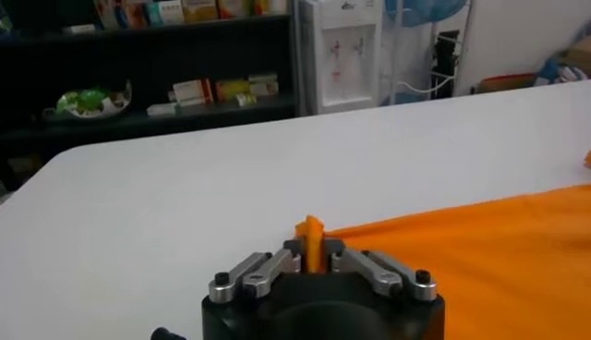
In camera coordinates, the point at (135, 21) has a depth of 52.9 in.
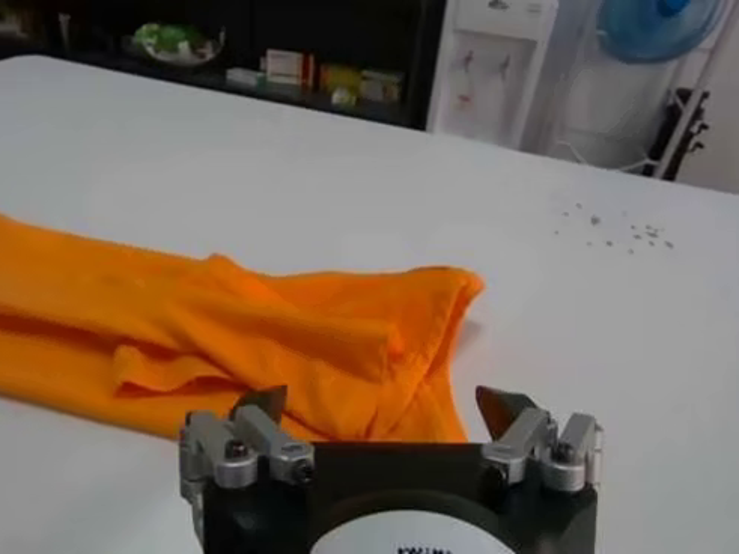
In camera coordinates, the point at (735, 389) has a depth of 13.2 in.
